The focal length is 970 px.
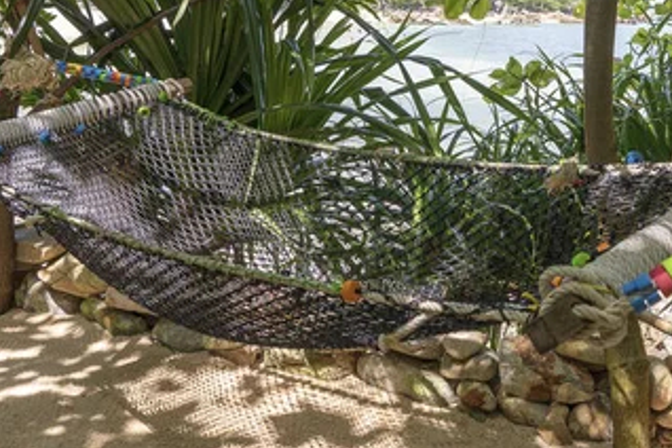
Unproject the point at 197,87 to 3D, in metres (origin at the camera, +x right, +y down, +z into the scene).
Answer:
(-0.26, -0.26, 1.84)

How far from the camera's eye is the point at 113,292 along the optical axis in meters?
2.09

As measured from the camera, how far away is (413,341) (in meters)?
1.83

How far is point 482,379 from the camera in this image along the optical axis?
178 cm

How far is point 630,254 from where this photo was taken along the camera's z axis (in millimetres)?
897

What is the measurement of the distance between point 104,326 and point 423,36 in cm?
91

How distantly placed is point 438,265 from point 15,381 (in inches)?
36.6

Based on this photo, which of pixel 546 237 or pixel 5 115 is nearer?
pixel 546 237

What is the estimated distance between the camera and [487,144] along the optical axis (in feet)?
6.66

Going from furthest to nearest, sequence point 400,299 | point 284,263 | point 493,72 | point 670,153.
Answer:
1. point 493,72
2. point 670,153
3. point 284,263
4. point 400,299

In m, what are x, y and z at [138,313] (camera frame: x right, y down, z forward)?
(-0.41, 0.18, 2.10)

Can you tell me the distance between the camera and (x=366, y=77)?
1.89 metres

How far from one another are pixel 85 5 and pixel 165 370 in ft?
2.43

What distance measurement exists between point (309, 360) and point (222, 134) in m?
0.57

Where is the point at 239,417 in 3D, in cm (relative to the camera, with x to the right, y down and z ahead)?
(-17, 34, 177)

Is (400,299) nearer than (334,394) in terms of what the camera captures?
Yes

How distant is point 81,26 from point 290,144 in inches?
26.0

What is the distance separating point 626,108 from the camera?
1.86 m

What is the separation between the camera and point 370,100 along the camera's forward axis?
194cm

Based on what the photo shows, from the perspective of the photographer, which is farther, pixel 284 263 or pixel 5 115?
pixel 5 115

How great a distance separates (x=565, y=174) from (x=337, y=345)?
1.36 ft

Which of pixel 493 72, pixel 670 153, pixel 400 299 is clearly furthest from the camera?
pixel 493 72

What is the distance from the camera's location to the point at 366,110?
201 cm
